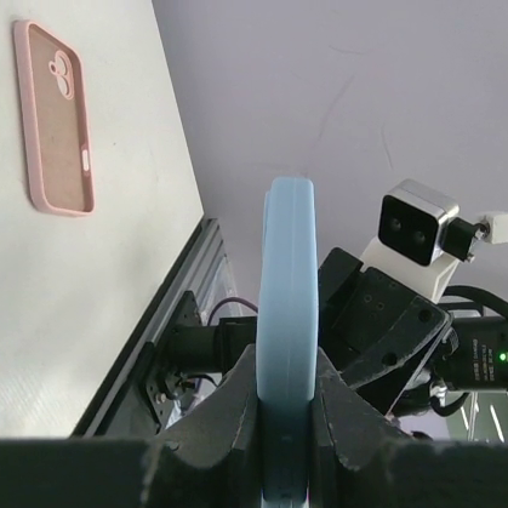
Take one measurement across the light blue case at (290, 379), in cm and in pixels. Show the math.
True span ≈ 1.2 cm
Edge pixels: (257, 378), (314, 381)
Apparent span = √((314 - 257)² + (381 - 378)²) = 57 px
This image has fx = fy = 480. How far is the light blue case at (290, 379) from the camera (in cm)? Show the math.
Depth = focal length × true span / apparent span = 480 × 1.2 / 57 = 10.1 cm
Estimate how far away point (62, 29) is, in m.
0.422
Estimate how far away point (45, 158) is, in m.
0.386
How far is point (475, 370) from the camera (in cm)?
33.5
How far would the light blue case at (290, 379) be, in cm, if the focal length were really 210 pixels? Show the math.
Depth = focal length × true span / apparent span = 210 × 1.2 / 57 = 4.4 cm
